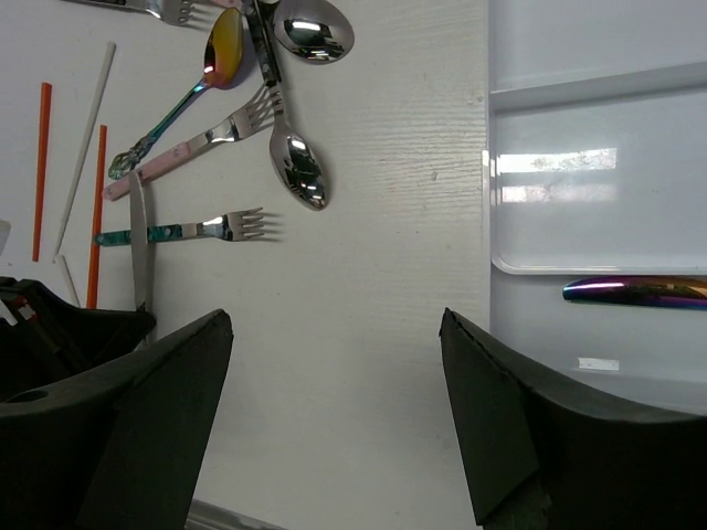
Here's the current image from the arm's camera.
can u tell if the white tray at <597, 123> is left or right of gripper right
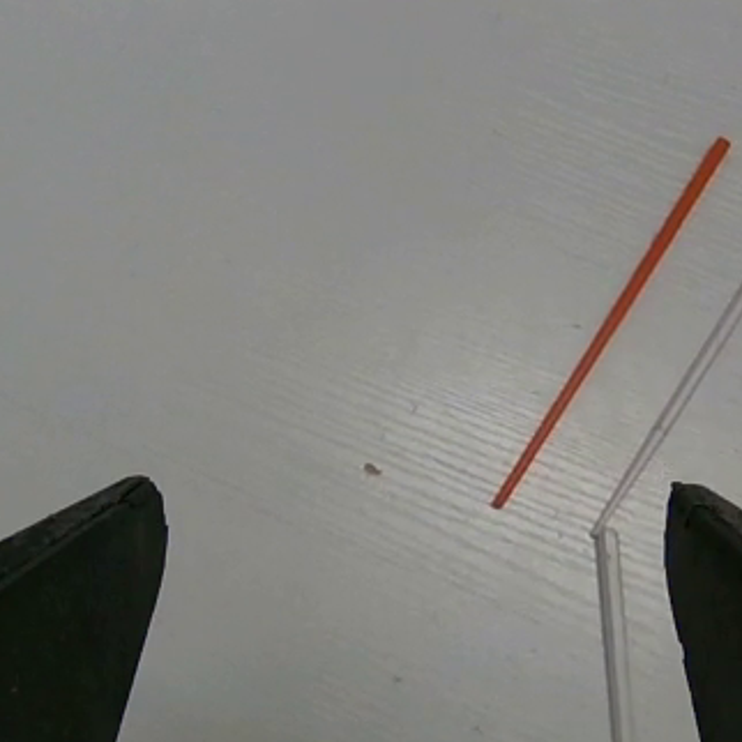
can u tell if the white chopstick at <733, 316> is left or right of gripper right
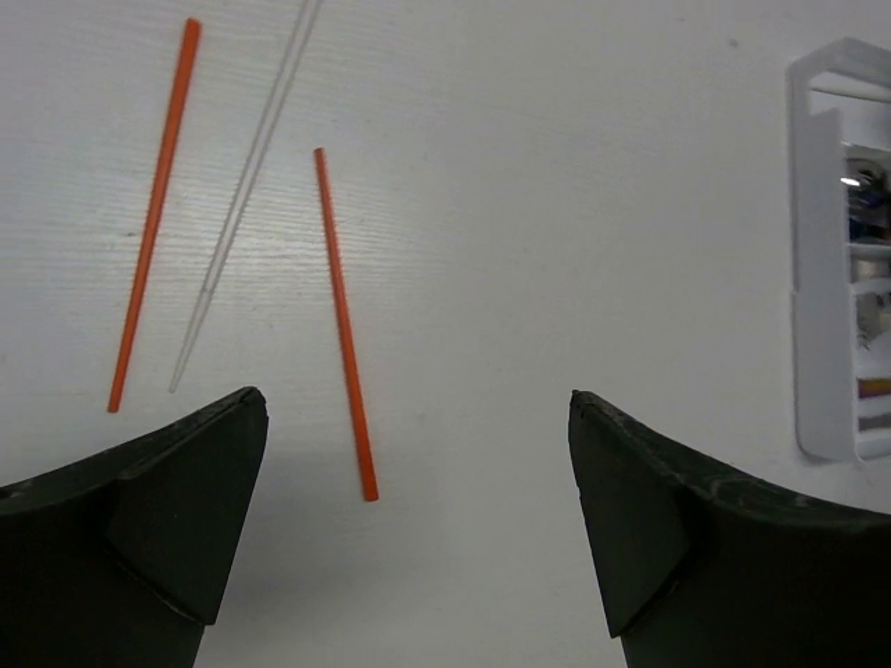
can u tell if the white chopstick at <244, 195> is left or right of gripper left
